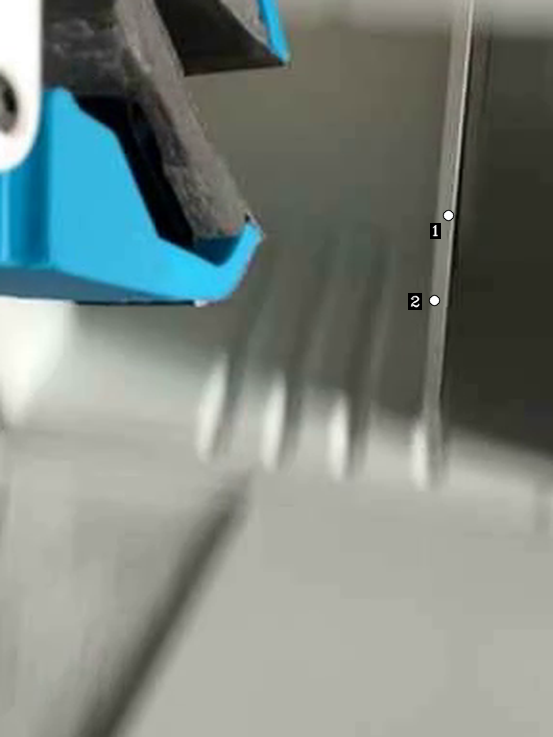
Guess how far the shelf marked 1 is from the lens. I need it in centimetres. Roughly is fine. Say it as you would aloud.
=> thirty-five centimetres
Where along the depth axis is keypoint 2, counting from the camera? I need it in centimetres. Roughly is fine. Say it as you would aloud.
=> thirty-nine centimetres
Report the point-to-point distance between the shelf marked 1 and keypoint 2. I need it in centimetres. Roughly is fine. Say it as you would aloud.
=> five centimetres
